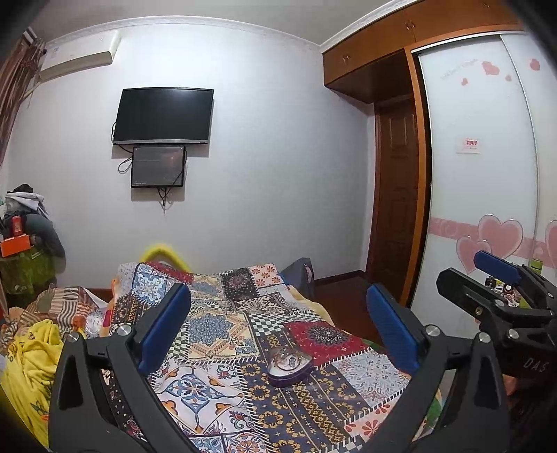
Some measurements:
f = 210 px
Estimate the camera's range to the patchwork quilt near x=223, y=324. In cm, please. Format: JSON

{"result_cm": 52.4}

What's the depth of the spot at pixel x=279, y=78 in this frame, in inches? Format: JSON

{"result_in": 62.1}

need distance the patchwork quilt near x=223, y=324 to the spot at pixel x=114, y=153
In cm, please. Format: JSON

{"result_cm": 144.1}

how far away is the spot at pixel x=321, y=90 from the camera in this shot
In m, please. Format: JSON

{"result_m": 1.777}

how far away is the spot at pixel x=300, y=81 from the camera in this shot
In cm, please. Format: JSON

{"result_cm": 166.9}

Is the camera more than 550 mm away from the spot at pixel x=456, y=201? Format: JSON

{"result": true}

